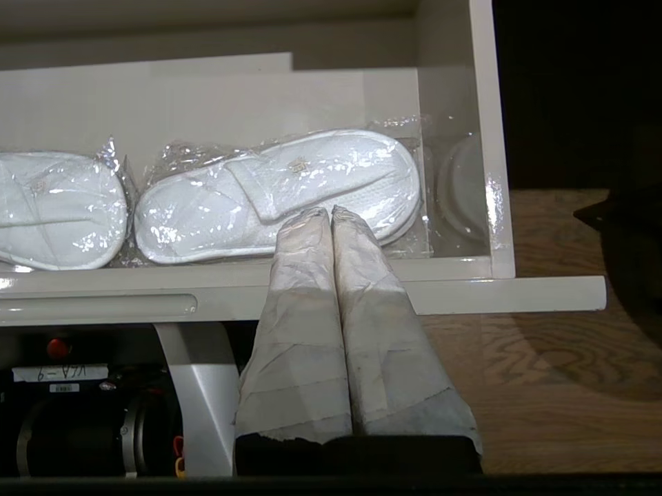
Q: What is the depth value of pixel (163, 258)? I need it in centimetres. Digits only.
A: 40.0
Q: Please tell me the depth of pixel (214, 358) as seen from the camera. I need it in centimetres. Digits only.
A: 57.4
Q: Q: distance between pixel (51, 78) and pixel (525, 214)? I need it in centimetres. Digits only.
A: 80.9
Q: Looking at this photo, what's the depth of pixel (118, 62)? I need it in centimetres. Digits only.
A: 45.7
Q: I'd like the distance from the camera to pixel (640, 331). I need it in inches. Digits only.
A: 34.6
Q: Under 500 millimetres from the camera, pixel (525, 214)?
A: no
